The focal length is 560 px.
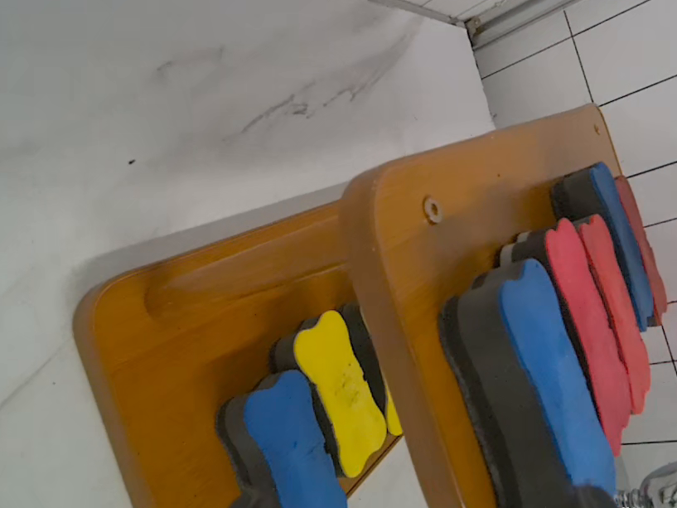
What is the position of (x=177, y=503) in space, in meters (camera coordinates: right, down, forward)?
(-0.060, 0.088, 0.234)

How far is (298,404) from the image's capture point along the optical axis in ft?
0.840

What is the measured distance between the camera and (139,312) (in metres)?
0.239

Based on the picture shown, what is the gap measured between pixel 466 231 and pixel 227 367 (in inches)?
5.55

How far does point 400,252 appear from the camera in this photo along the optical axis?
14.2 cm

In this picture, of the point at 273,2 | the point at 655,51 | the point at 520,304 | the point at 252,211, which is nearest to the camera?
the point at 520,304

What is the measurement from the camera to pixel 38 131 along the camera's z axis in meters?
0.231

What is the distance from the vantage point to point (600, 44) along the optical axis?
56.7 cm

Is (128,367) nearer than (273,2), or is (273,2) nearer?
(128,367)

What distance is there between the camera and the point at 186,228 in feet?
0.891

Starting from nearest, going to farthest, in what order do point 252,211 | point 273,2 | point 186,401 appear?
point 186,401 < point 252,211 < point 273,2

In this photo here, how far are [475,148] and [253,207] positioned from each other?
15.2cm

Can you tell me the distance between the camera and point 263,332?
0.284 m

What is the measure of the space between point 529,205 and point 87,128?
0.185m

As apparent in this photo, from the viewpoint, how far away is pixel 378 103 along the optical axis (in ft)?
1.392

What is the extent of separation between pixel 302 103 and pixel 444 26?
0.880 ft

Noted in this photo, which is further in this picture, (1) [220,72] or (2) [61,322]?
(1) [220,72]

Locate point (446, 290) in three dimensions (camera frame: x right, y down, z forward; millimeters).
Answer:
(30, 9, 152)

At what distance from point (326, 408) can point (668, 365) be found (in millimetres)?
485

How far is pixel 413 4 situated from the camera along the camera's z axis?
1.778ft

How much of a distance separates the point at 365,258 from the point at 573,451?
6.7 cm

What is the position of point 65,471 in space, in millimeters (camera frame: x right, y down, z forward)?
(-93, 70, 216)

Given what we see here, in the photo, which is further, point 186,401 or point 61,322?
point 186,401
